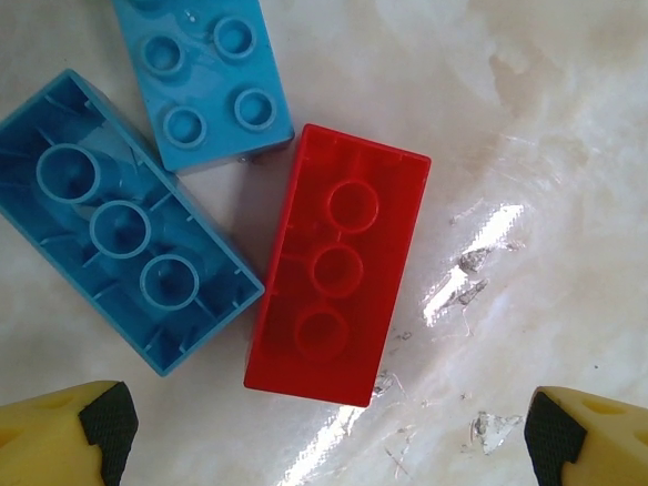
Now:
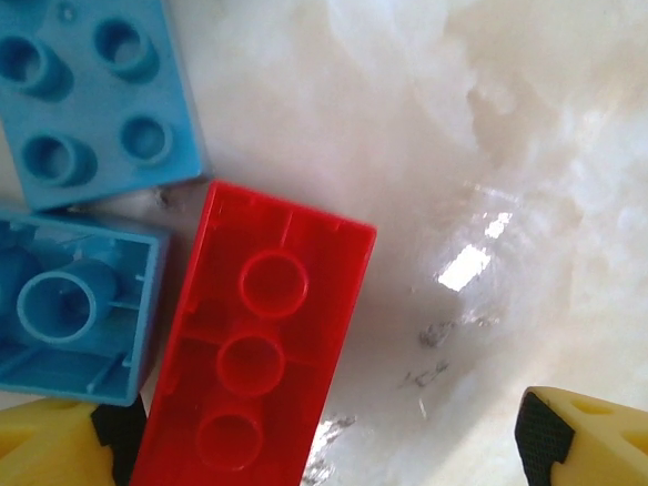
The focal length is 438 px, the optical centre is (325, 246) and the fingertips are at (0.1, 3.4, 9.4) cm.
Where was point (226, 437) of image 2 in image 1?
[318, 333]
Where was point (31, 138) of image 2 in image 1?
[168, 113]
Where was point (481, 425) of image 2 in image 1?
[515, 337]
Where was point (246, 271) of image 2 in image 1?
[331, 196]
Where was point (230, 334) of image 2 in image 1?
[319, 248]
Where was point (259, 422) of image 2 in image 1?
[344, 319]
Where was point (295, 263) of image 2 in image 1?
[369, 189]
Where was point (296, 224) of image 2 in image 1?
[368, 158]
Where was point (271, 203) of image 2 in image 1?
[349, 141]
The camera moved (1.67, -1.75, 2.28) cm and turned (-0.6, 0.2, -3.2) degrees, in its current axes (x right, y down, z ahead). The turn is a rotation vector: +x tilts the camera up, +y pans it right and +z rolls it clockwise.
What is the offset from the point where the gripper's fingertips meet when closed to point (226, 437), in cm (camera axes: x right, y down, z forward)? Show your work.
In image 1: (318, 333)
Lens distortion: small
Corrected for the turn = (318, 333) rotated by (0.6, -0.2, 3.2) degrees = (312, 328)
Shift in y = 328 - 437 = -109 px
Pixels from centre = 328 - 246 = 82 px
Depth = (focal length * move down - pixels from centre * move ahead) / shift = (438 * (-1.75) - 82 * 2.28) / (-109) = (-766.5 - 186.96) / (-109) = -953.46 / (-109) = 8.7 cm
Right of the camera = (x - centre x) * depth / focal length = (226 - 325) * 8.7 / 438 = -2.0 cm
Down from the camera = (y - centre y) * depth / focal length = (437 - 246) * 8.7 / 438 = 3.8 cm
Offset = (right, down, depth) - fingertips = (-2.0, 3.8, 8.7) - (0.1, 3.4, 9.4) = (-2.1, 0.4, -0.7) cm
Would closing now pinch that exact spot? maybe
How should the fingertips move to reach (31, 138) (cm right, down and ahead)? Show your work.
In image 1: (168, 113)
Lens distortion: small
Corrected for the turn = (168, 113) rotated by (0.6, -0.2, 3.2) degrees = (174, 99)
Shift in x = 174 - 31 = 143 px
Pixels from centre = 174 - 325 = -151 px
Depth = (focal length * move right - pixels from centre * move ahead) / shift = (438 * 1.67 - (-151) * 2.28) / 143 = (731.46 - (-344.28)) / 143 = 1075.74 / 143 = 7.5 cm
Right of the camera = (x - centre x) * depth / focal length = (31 - 325) * 7.5 / 438 = -5.0 cm
Down from the camera = (y - centre y) * depth / focal length = (138 - 246) * 7.5 / 438 = -1.8 cm
Offset = (right, down, depth) - fingertips = (-5.0, -1.8, 7.5) - (0.1, 3.4, 9.4) = (-5.1, -5.2, -1.9) cm
Would closing now pinch that exact spot? no
